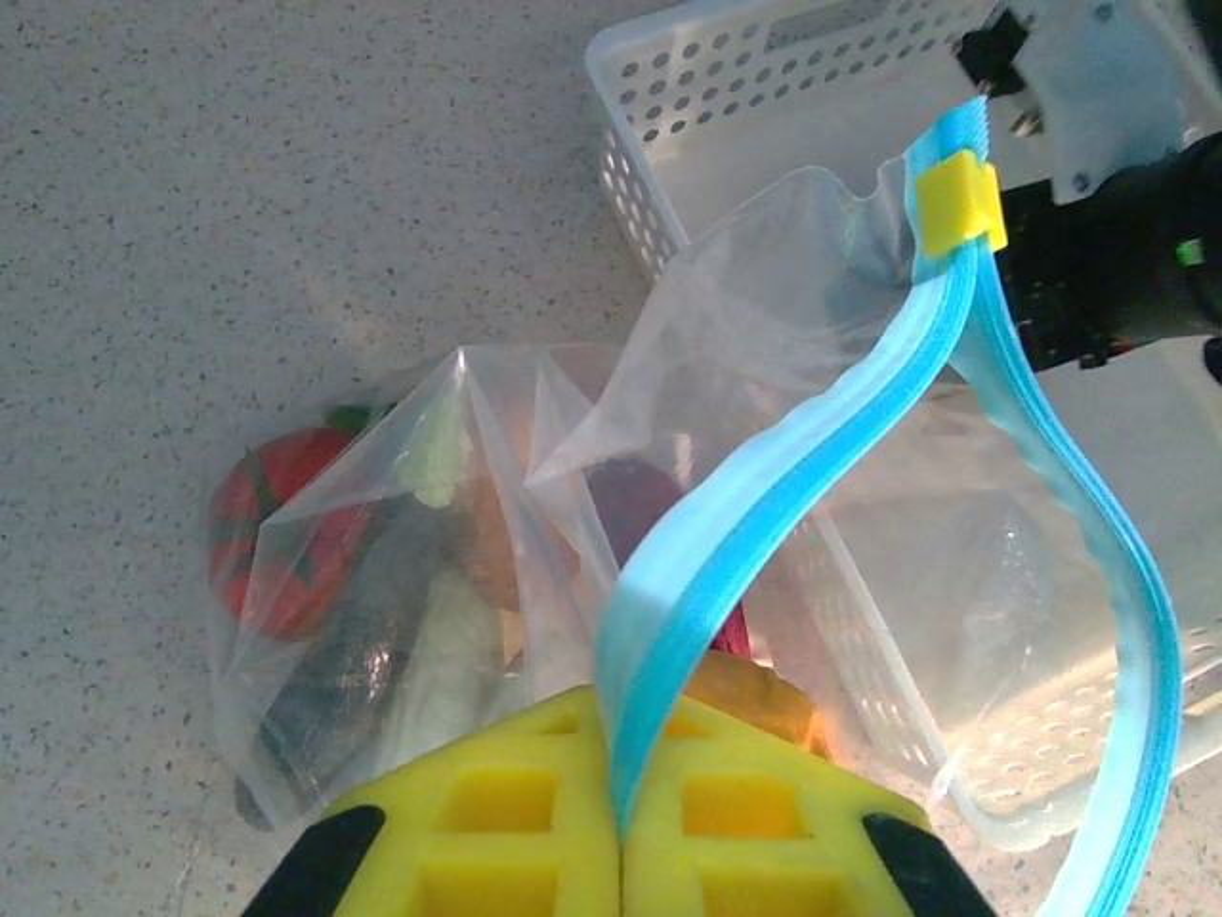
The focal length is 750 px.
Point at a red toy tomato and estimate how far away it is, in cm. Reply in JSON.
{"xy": [302, 581], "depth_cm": 30.8}
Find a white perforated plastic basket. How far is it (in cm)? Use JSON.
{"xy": [722, 94], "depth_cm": 35.5}
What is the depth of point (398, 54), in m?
0.394
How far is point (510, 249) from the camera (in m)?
0.368
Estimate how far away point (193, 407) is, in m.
0.336
